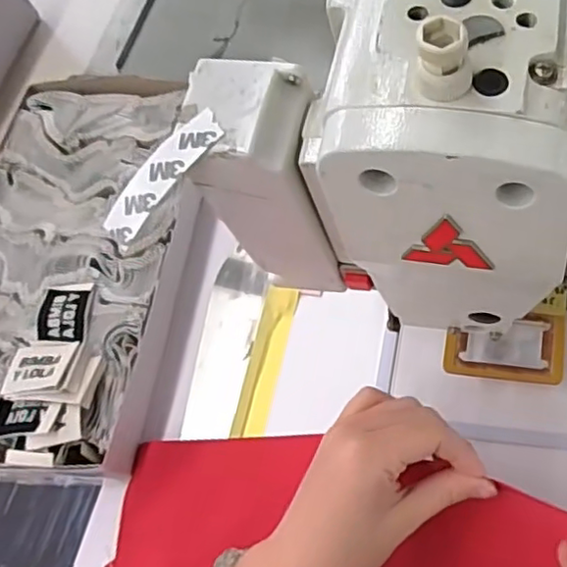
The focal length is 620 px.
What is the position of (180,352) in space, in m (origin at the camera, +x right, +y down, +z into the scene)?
(-0.066, 0.049, 0.492)

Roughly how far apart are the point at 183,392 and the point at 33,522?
4.70 inches

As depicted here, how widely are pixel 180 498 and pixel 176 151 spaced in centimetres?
27.6

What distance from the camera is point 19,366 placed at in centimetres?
47.4

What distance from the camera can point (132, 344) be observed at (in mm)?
469

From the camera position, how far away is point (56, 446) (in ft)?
1.46

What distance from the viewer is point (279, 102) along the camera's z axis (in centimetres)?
24.9

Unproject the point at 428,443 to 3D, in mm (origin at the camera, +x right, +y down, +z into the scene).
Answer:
(74, 79, 303)

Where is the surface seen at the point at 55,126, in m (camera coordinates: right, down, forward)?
(-0.174, -0.131, 0.577)

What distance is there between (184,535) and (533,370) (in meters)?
0.25

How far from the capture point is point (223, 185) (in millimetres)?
259

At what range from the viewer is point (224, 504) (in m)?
0.44

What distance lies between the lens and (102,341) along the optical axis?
472 mm

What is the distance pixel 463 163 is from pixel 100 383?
0.32m

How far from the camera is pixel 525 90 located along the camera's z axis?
0.663 ft

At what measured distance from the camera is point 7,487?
1.600ft
